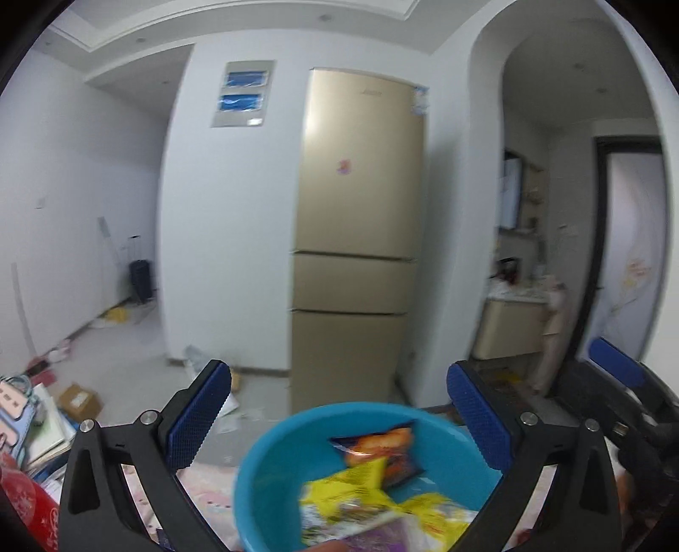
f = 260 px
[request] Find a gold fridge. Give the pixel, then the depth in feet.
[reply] (357,255), 3.4ft
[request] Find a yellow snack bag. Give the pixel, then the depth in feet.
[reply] (352,488), 0.8ft
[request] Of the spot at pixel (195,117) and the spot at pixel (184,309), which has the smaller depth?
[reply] spot at pixel (195,117)
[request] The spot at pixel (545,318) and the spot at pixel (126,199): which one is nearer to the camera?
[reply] spot at pixel (545,318)
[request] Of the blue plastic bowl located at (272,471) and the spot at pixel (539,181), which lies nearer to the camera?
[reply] blue plastic bowl located at (272,471)
